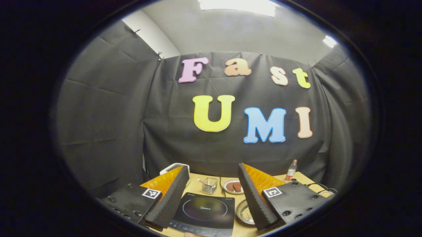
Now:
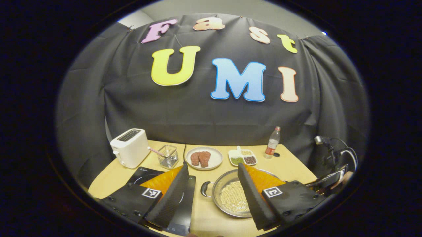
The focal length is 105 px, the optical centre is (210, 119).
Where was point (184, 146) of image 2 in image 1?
[220, 177]
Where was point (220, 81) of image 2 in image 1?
[251, 128]
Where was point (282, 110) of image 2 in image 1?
[299, 145]
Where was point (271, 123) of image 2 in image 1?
[290, 157]
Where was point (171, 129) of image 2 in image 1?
[209, 165]
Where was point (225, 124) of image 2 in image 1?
[254, 161]
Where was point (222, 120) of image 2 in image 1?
[252, 159]
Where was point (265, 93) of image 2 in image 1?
[285, 134]
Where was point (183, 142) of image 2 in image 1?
[219, 175]
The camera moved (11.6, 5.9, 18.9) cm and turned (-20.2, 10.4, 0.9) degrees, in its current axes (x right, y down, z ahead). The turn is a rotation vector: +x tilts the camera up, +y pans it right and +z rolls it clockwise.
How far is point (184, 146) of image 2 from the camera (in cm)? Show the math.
In image 1: (220, 177)
Lens distortion: too large to triangulate
Depth by eye ≈ 72.0 cm
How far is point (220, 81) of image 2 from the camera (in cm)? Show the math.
In image 1: (251, 128)
Lens distortion: too large to triangulate
Depth by eye ≈ 61.3 cm
